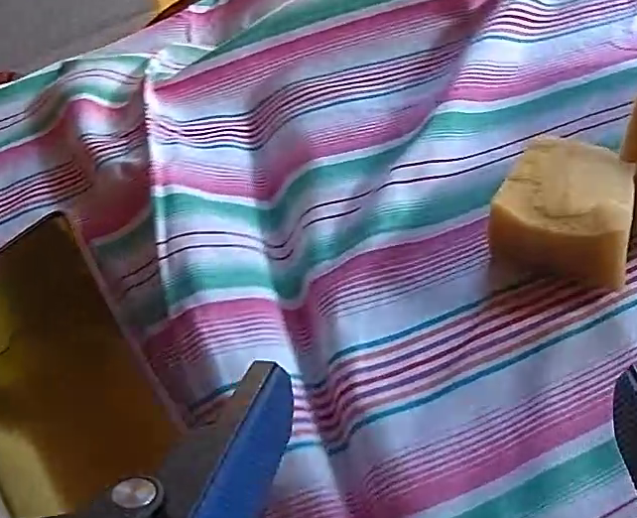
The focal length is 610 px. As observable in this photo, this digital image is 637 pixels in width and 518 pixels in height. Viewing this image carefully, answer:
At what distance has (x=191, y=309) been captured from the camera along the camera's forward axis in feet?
0.856

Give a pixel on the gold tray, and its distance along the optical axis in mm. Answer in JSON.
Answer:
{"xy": [29, 311], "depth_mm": 282}

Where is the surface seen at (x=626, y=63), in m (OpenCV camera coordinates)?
(0.182, -0.118, 0.318)

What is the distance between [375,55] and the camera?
35.5 centimetres

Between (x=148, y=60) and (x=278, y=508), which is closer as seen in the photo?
(x=278, y=508)

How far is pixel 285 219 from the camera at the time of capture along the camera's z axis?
0.307 metres

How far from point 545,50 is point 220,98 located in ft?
0.665

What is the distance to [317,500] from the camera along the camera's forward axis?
0.702 feet

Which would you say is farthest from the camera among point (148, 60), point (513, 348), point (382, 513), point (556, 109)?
point (148, 60)

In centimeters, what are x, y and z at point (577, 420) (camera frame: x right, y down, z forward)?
(9.5, 6.2, 20.8)

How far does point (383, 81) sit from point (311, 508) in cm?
23.6

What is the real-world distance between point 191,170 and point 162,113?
2.19 inches

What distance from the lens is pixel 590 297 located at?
0.238 meters

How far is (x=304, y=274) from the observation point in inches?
10.88

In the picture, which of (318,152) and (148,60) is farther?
(148,60)

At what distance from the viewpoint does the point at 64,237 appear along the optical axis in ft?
0.871

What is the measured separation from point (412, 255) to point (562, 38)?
189 mm

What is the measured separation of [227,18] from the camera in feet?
1.462
